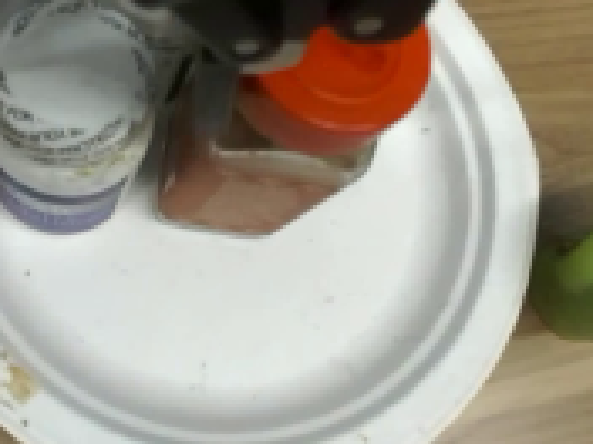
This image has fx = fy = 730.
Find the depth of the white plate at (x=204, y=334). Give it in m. 0.242 m
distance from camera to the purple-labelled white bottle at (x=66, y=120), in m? 0.158 m
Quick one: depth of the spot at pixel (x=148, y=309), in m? 0.238 m
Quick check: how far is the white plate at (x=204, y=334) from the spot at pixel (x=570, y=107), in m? 0.178 m
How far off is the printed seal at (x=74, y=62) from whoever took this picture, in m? 0.161 m
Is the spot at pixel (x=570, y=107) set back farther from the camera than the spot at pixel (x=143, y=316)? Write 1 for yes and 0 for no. 1
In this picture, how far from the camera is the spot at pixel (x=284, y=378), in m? 0.246 m
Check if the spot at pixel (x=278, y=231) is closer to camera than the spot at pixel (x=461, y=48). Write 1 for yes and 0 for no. 1
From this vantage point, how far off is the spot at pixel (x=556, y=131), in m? 0.310 m
